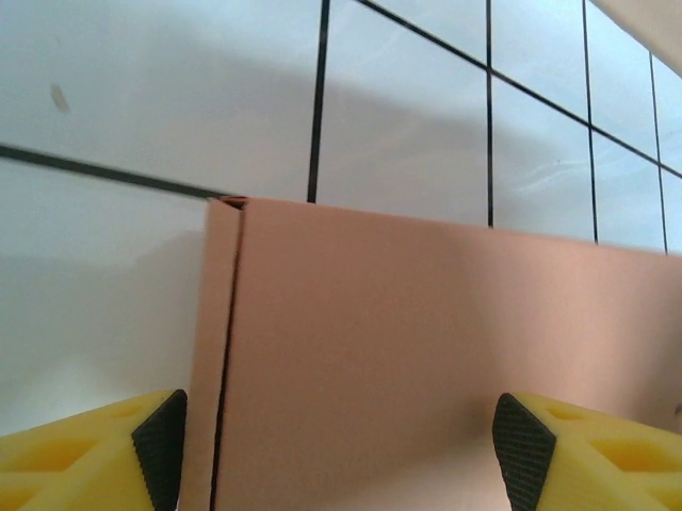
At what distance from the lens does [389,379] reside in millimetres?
94

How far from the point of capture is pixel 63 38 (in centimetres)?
11.9

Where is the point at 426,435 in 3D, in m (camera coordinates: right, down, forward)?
(0.021, 0.042, 0.099)

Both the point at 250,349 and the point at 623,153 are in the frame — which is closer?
the point at 250,349

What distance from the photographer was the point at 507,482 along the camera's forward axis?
0.092 meters

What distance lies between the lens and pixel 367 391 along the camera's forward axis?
92mm

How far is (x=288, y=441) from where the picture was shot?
86 millimetres

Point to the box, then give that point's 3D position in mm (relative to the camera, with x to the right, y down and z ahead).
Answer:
(362, 341), at (5, 18, 92)

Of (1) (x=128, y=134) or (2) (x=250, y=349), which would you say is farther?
(1) (x=128, y=134)

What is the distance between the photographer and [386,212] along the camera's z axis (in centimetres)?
17.3

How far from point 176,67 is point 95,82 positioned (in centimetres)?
2.5

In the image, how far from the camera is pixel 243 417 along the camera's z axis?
83 millimetres

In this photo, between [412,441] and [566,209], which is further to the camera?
[566,209]

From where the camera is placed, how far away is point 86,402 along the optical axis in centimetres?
11.2

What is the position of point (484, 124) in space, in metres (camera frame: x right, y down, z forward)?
(0.075, -0.069, 0.215)

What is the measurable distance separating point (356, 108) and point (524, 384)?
121 mm

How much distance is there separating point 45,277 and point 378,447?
9.6 cm

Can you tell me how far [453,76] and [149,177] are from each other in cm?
15.4
